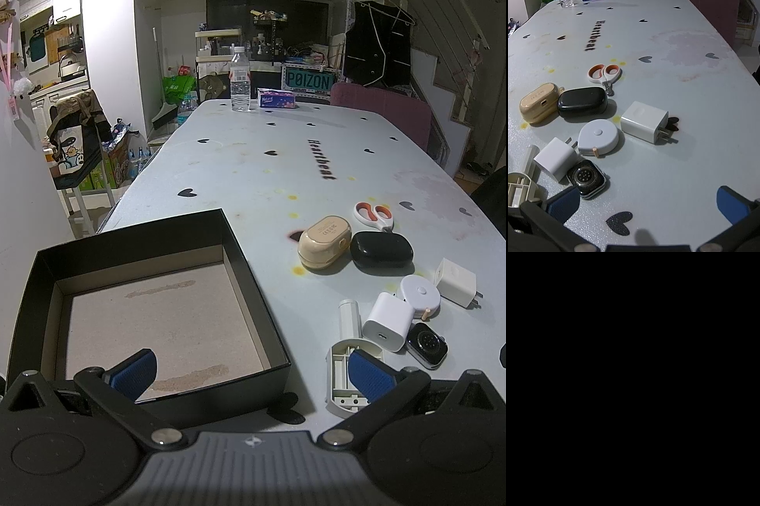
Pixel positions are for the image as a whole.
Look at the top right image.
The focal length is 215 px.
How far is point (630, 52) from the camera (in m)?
0.451
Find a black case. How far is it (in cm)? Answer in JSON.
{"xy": [582, 103], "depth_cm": 29.5}
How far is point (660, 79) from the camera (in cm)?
38.0
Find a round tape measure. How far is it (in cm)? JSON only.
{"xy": [598, 140], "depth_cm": 26.7}
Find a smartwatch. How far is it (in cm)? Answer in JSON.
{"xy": [587, 179], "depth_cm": 23.6}
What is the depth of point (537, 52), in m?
0.477
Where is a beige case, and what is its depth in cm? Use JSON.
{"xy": [539, 104], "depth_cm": 29.0}
